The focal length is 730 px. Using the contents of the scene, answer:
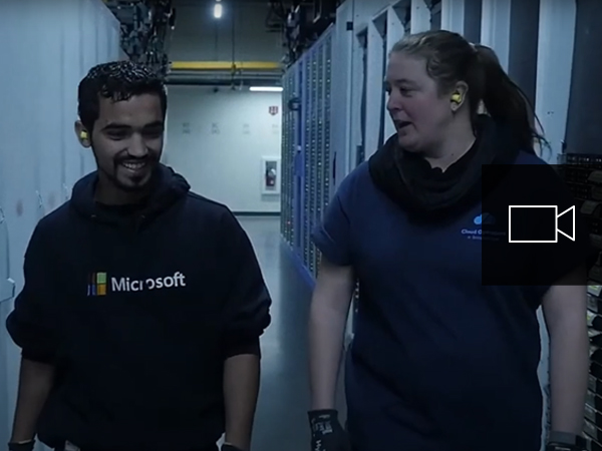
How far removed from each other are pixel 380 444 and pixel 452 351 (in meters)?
0.25

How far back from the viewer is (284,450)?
3.32m

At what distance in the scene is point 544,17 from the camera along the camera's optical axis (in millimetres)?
2357

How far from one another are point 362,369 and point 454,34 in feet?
2.30

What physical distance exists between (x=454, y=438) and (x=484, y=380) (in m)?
0.13

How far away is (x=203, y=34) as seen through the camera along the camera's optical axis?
13078 millimetres

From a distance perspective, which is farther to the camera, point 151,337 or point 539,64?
point 539,64

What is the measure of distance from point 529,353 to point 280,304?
4.92 m

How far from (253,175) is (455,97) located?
1239 cm

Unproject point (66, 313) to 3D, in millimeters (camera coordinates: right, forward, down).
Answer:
(-438, 1362, 164)

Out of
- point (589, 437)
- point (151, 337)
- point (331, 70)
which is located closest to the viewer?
point (151, 337)

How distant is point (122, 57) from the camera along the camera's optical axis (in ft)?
19.0

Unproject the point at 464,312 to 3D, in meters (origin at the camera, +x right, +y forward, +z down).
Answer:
(0.31, 1.38, 0.16)

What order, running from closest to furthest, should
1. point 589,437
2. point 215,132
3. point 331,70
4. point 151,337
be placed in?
point 151,337
point 589,437
point 331,70
point 215,132

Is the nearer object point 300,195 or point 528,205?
point 528,205

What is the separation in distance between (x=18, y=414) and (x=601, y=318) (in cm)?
160

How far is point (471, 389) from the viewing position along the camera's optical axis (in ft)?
4.58

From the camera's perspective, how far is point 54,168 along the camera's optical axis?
3135mm

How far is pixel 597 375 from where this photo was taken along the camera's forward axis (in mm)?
2150

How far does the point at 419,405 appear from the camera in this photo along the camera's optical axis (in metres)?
1.42

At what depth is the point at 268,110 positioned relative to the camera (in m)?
13.6

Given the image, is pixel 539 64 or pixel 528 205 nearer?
pixel 528 205

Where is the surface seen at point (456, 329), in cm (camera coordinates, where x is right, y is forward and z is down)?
(29, 138, 20)
